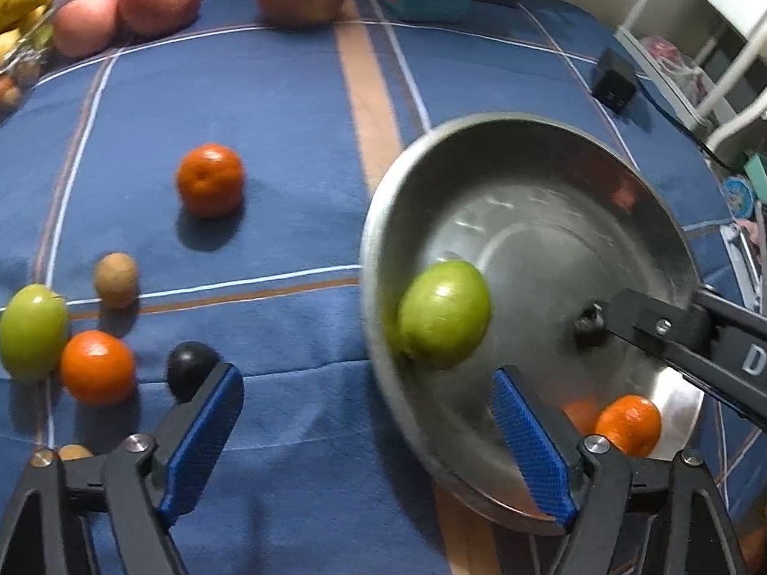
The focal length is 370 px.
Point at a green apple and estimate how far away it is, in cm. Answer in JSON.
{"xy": [445, 308], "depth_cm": 14.3}
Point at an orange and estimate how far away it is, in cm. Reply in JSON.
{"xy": [97, 367], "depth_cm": 12.0}
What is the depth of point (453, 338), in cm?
14.0
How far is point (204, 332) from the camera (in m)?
0.161
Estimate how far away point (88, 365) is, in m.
0.119
